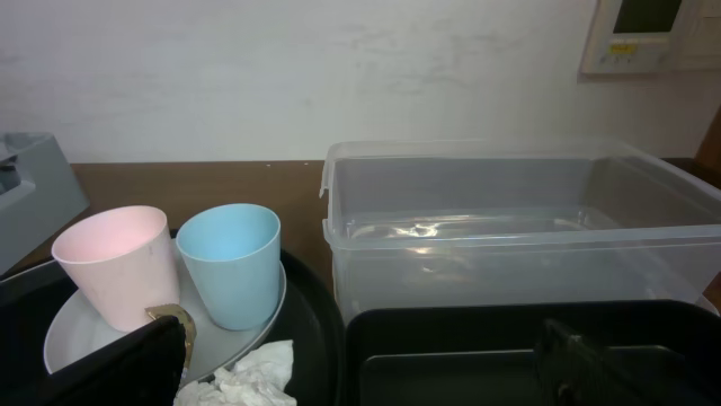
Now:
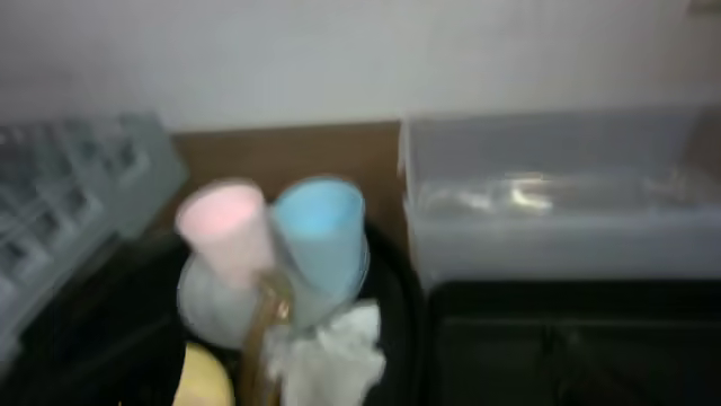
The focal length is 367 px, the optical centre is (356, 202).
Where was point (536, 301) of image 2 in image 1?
[461, 330]
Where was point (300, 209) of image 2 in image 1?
[209, 233]
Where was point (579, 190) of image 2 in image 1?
[498, 225]
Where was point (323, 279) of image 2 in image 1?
[232, 313]
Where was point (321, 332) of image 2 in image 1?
[221, 373]
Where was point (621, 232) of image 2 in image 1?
[536, 252]
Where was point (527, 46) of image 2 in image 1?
[447, 96]
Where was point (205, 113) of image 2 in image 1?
[117, 142]
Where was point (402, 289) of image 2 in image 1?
[322, 324]
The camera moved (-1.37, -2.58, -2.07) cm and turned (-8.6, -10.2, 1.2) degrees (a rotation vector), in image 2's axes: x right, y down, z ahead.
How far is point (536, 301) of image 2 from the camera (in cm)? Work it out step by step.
In image 1: (461, 330)
Lens distortion: small
Without the rotation = (461, 330) rotated by (8.6, 10.2, -1.2) degrees = (533, 274)
Disparity in y = 274 - 301 = -27 px
Pixels from centre = 274 - 202 = 72 px
Depth = (focal length * move down - pixels from centre * move ahead) / disparity = (367 * (-2.58) - 72 * (-2.07)) / (-27) = (-946.86 - (-149.04)) / (-27) = -797.82 / (-27) = 29.5 cm
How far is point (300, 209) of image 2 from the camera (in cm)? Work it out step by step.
In image 1: (209, 233)
Lens distortion: small
Without the rotation = (209, 233) rotated by (8.6, 10.2, -1.2) degrees = (281, 180)
Disparity in y = 180 - 209 = -29 px
Pixels from centre = 180 - 202 = -22 px
Depth = (focal length * move down - pixels from centre * move ahead) / disparity = (367 * (-2.58) - (-22) * (-2.07)) / (-29) = (-946.86 - 45.54) / (-29) = -992.4 / (-29) = 34.2 cm
